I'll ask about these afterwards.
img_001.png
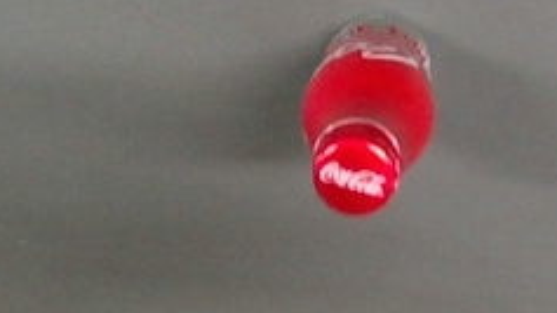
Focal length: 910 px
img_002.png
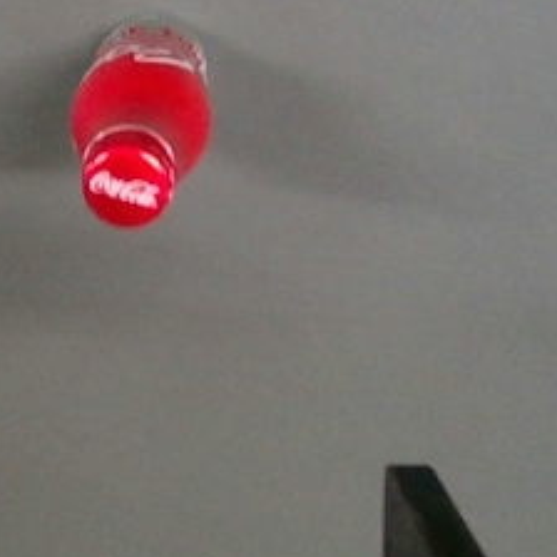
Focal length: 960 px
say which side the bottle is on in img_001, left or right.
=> right
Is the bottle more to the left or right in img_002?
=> left
